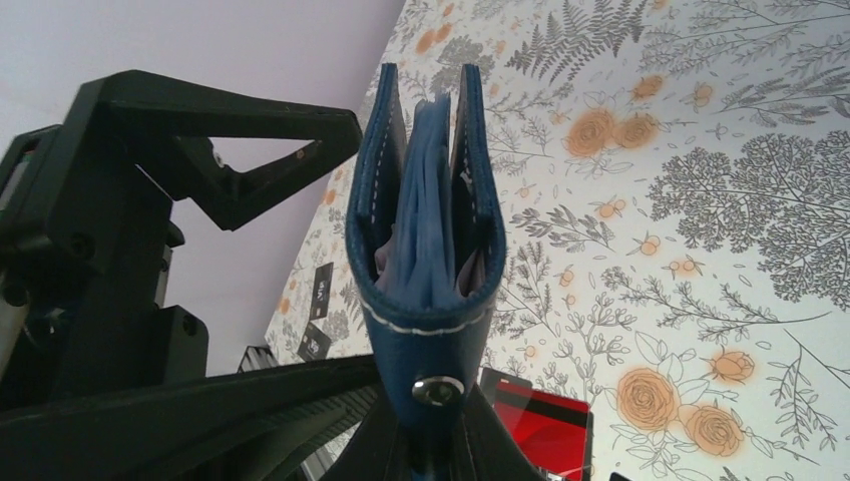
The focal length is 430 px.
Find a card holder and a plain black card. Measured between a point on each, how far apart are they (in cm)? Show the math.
Card holder: pixel (423, 220), depth ≈ 6.1 cm
Plain black card: pixel (320, 301), depth ≈ 65.2 cm
Difference in the image plane ≈ 18.4 cm
Depth difference = 65.2 - 6.1 = 59.1 cm
Total distance = sqrt(difference in the image plane^2 + depth difference^2) = sqrt(18.4^2 + 59.1^2) = 61.9 cm
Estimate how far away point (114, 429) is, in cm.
7.8
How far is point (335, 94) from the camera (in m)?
0.750
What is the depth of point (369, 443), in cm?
6.3
